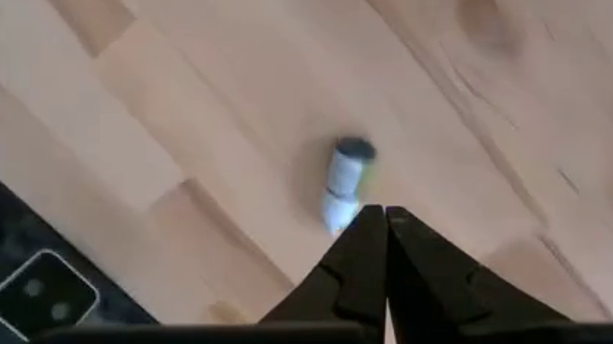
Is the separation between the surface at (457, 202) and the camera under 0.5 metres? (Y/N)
Y
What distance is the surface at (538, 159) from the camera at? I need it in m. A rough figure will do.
0.20 metres
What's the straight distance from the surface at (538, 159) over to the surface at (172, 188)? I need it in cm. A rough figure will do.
18 centimetres
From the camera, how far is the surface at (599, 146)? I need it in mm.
193 millimetres
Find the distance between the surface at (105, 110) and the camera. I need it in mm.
235 millimetres
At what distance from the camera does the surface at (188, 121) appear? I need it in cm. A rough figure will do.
23 centimetres
